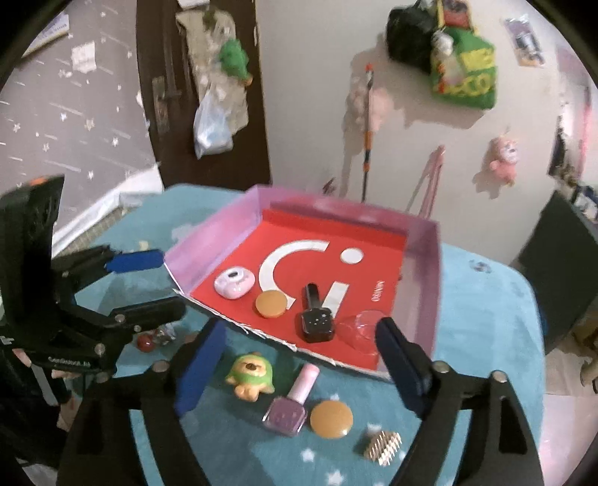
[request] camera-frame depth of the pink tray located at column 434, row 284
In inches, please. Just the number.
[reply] 8.9
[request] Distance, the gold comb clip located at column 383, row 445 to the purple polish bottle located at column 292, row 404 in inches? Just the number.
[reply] 3.6
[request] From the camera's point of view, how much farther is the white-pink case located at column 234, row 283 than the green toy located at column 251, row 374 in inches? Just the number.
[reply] 3.6
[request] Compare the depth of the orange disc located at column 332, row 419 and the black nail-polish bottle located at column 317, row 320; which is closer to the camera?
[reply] orange disc
